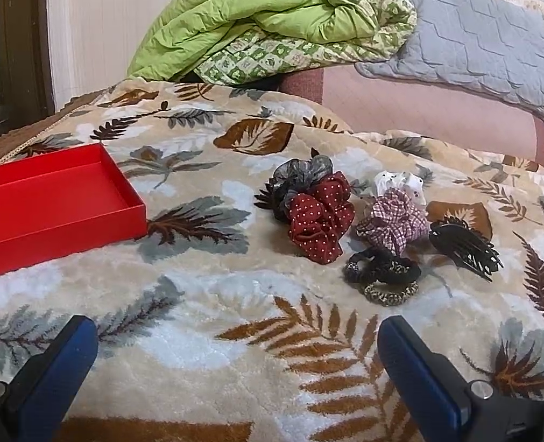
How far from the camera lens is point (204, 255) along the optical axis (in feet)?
1.044

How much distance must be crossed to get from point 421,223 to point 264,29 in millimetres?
634

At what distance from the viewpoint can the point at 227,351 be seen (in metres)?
0.225

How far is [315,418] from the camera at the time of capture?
7.46 inches

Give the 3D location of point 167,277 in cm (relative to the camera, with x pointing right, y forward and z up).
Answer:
(-9.2, 28.0, -5.0)

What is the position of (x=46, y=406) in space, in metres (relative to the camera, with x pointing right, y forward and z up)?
(-0.058, 0.061, -0.049)

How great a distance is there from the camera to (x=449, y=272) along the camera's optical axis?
321 millimetres

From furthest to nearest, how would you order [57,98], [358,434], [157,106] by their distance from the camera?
1. [57,98]
2. [157,106]
3. [358,434]

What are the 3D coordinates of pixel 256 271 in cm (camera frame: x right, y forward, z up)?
(-1.3, 29.6, -4.5)

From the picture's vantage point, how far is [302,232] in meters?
0.315

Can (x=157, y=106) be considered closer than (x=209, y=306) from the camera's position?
No

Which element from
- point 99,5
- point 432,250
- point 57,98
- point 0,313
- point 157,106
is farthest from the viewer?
point 57,98

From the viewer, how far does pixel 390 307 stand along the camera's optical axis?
0.283m

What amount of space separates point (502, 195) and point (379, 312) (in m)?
0.471

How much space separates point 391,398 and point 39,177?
1.742 feet

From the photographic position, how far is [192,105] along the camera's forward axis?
71.5 centimetres

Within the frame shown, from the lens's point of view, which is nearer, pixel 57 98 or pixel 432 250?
pixel 432 250

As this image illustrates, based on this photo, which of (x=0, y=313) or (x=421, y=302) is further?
(x=421, y=302)

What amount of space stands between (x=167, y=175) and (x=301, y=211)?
9.58 inches

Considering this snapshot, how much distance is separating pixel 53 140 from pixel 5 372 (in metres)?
0.516

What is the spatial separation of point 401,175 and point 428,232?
8.3 centimetres

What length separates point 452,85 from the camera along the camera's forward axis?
0.695 metres

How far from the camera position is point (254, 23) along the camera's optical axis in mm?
747
